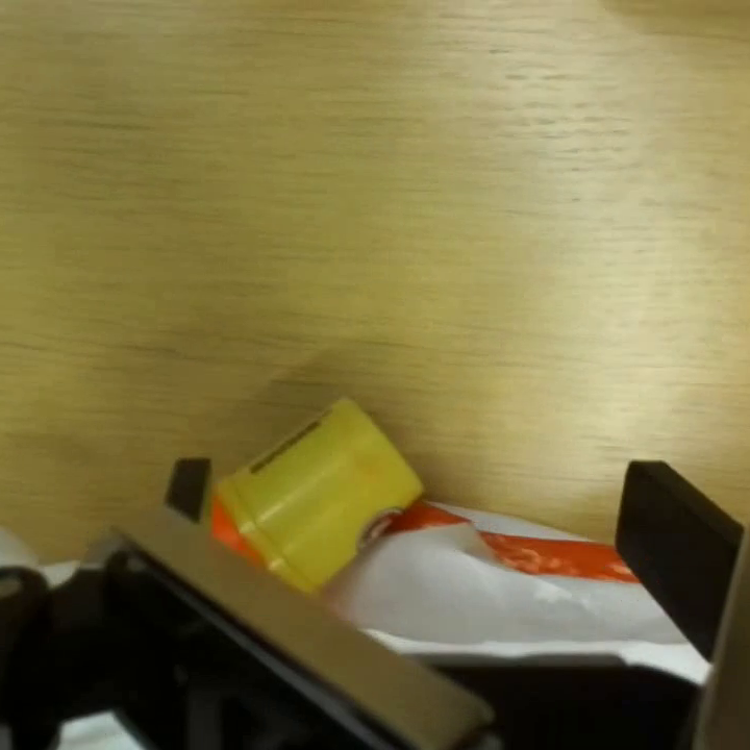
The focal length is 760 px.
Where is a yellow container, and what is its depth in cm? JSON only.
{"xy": [330, 495], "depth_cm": 21.2}
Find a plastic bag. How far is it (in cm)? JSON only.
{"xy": [510, 600], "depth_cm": 20.8}
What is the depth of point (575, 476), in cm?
24.4
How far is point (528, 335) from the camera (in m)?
0.241
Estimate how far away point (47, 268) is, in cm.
25.5
